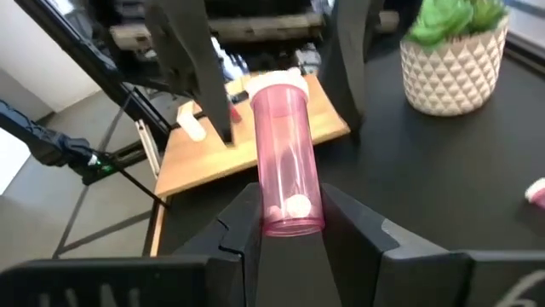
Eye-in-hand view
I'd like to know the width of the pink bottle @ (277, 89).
2.1 centimeters.
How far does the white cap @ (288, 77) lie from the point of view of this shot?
11.4 centimeters.
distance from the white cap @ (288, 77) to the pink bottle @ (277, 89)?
0.8 centimeters.
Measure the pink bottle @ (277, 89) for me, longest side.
6.4 centimeters.
